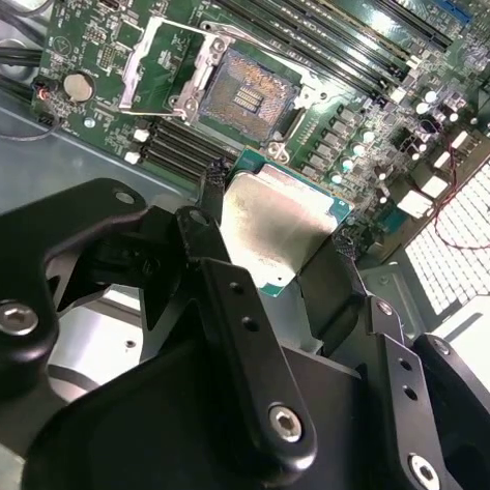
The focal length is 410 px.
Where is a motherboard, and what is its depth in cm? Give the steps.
Pixel: (350, 92)
Edge pixels: (37, 112), (476, 112)
Size in the image = 476 − 37 = 439 px
Actual size ≈ 32.9 cm
Distance from the camera = focal length × actual size ÷ size in the image = 410 × 32.9 ÷ 439 = 30.7 cm
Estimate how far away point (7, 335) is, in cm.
6.1
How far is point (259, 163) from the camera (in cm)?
14.3
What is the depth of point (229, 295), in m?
0.09
